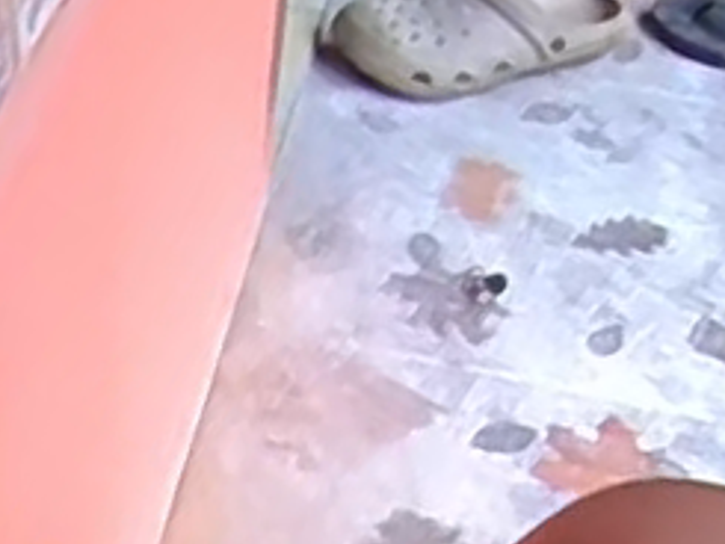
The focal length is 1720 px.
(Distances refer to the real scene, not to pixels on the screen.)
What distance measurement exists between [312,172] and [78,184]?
239 mm

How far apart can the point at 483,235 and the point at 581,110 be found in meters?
0.187

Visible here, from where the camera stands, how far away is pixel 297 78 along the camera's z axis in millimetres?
1455

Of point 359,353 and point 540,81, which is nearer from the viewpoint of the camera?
point 359,353

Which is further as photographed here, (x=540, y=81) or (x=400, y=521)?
(x=540, y=81)

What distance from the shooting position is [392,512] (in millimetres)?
1148

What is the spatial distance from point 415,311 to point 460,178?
0.530 ft

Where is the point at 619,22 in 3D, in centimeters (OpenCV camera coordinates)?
(23.0, -22.3, 155.3)

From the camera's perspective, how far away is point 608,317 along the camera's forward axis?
1.306 m

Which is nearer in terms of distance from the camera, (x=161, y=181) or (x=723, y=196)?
(x=161, y=181)

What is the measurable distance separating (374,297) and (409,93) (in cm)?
24.7

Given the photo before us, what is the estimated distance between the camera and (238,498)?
115.6 centimetres

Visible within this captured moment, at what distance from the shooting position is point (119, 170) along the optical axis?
121.4 centimetres

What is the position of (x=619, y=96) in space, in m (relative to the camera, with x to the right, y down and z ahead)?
(0.224, -0.154, 1.515)

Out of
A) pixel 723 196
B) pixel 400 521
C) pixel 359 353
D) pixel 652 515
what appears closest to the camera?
pixel 652 515

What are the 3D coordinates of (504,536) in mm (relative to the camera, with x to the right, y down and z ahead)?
(93, 175, 1140)

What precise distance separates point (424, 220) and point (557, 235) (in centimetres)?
10.8

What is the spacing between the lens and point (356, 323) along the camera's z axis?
129.2 centimetres

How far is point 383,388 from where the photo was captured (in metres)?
1.216

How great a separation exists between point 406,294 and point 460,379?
0.310ft

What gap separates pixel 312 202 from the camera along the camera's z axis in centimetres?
136.1

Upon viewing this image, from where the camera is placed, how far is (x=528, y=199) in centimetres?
141.8

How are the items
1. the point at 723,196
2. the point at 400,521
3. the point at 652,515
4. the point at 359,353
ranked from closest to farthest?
the point at 652,515
the point at 400,521
the point at 359,353
the point at 723,196
